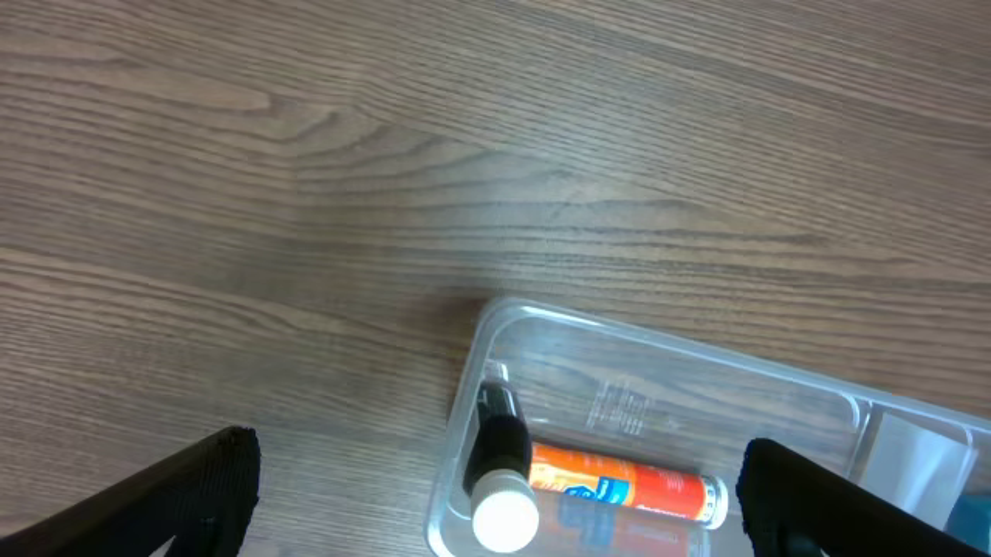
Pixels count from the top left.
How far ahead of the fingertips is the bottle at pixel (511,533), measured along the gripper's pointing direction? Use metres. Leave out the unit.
0.079
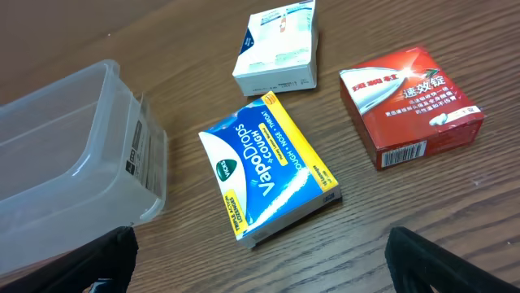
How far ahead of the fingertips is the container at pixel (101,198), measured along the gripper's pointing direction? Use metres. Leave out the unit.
0.096
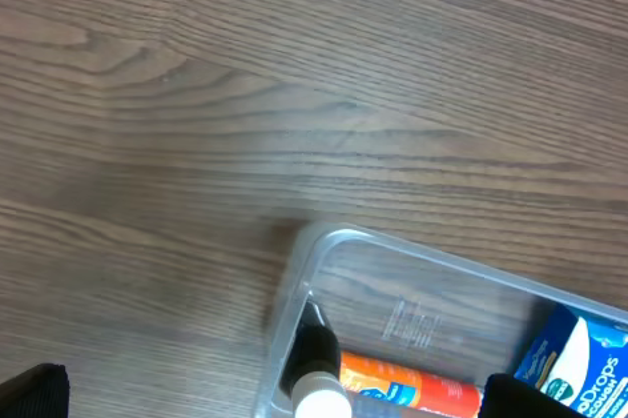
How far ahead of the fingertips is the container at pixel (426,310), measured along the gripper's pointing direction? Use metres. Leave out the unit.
0.210
